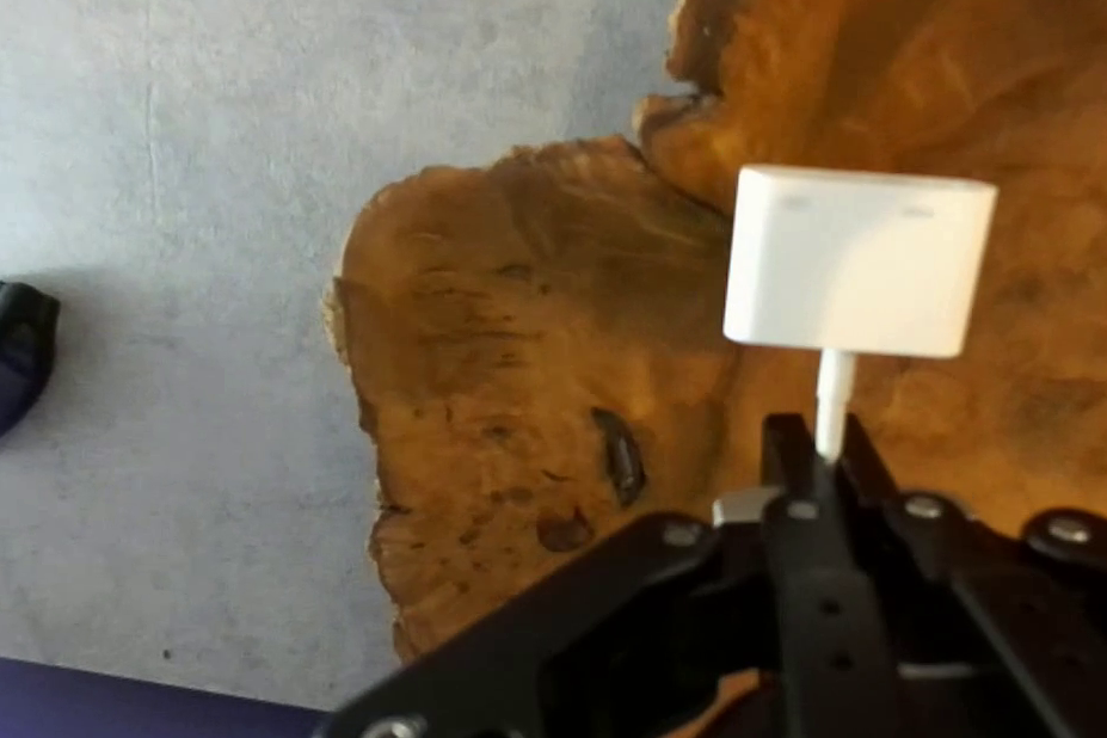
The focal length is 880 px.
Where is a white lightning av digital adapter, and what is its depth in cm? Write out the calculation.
Pixel: (856, 260)
Endpoints: (726, 303), (967, 330)
Span in pixels = √((967 − 726)² + (330 − 303)²) = 243 px
Physical span ≈ 3.7 cm
Distance = focal length × physical span / span in pixels = 880 × 3.7 / 243 = 13.4 cm
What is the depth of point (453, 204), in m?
0.19
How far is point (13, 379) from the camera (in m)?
0.26
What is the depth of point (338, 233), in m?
0.25
